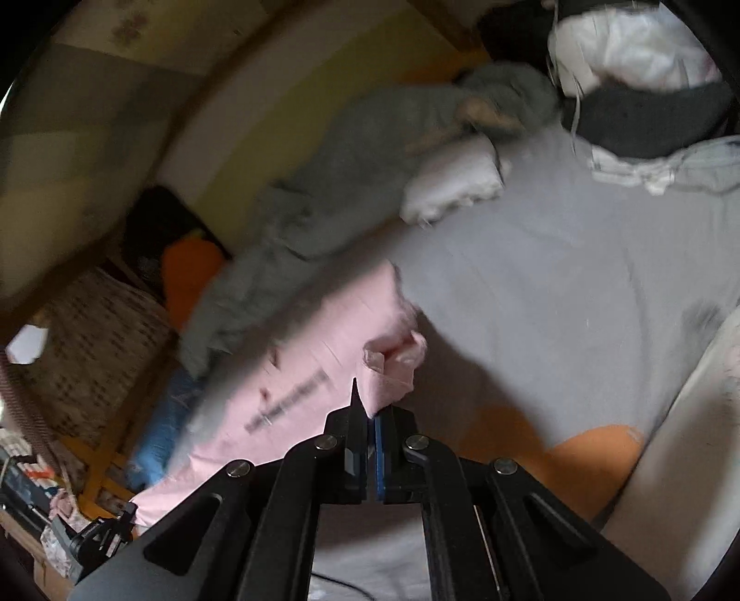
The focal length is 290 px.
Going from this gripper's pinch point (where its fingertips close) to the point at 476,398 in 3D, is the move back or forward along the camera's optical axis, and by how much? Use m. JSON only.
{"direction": "forward", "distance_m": 0.070}

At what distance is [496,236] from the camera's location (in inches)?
11.65

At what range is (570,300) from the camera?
0.181 meters

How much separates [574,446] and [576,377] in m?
0.047

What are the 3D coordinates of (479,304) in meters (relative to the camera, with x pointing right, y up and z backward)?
(0.105, 0.007, -0.257)

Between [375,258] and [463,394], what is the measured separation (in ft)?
1.169

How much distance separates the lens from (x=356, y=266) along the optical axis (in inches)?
22.17

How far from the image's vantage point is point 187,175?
103.1cm

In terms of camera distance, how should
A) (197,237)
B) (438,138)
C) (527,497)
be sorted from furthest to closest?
(197,237), (438,138), (527,497)

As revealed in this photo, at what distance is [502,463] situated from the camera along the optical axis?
66mm

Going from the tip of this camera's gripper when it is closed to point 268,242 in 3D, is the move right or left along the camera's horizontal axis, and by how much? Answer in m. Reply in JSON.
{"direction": "left", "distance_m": 0.315}

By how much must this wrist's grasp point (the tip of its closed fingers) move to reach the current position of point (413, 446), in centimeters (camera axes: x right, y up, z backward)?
(1.2, -0.4, 5.0)

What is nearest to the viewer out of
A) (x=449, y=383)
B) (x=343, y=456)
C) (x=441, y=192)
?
(x=343, y=456)

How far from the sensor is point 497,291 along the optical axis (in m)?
0.249

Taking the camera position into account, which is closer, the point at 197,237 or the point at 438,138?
the point at 438,138

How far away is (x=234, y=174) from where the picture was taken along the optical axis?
1076 millimetres

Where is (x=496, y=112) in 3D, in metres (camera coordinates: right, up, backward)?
(0.246, 0.388, -0.410)

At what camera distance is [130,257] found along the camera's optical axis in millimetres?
1123

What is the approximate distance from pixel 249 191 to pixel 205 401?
90.4 centimetres

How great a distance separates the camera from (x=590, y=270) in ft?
0.582

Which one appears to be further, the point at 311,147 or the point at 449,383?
the point at 311,147

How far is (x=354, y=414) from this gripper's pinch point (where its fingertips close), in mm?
31

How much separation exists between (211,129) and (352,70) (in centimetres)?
67.2

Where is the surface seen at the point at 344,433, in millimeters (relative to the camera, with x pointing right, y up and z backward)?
(-8, -41, -90)

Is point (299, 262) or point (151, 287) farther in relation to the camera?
point (151, 287)

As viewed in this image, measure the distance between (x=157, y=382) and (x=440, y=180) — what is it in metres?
1.402

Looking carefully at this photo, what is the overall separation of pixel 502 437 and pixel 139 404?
53.67 inches
